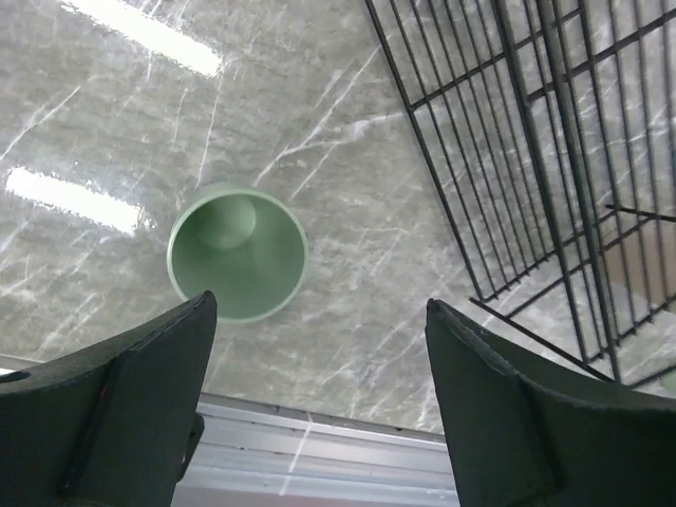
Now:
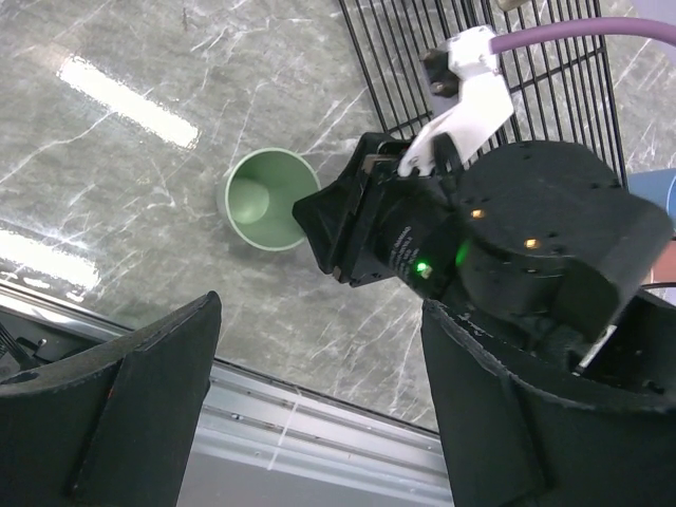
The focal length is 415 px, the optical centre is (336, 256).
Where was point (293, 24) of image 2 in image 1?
out of view
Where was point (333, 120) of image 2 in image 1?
[335, 99]
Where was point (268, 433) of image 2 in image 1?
[277, 461]
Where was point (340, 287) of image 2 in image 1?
[353, 305]
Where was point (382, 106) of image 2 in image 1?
[403, 69]
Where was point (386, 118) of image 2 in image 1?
[408, 88]
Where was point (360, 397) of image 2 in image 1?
[382, 416]
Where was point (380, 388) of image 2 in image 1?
[405, 405]
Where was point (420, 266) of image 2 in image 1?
moved
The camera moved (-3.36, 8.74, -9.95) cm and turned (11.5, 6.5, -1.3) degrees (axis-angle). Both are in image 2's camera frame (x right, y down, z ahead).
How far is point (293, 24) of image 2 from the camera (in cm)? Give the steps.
Match in image 1: out of view, so can't triangulate
Depth by eye ≈ 40.9 cm
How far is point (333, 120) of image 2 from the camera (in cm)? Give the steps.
Match in image 1: (335, 99)
Lens distortion: small
With the camera's turn undone = (335, 99) rotated by (-11.5, -6.5, 1.3) degrees = (291, 188)
Disparity in y = 188 - 120 = 68 px
Pixels from centre = 188 - 256 = -68 px
Depth = (focal length × move down - pixels from centre × move ahead) / disparity = (415 × 8.74 - (-68) × (-9.95)) / 68 = (3627.1 - 676.6) / 68 = 2950.5 / 68 = 43.4 cm
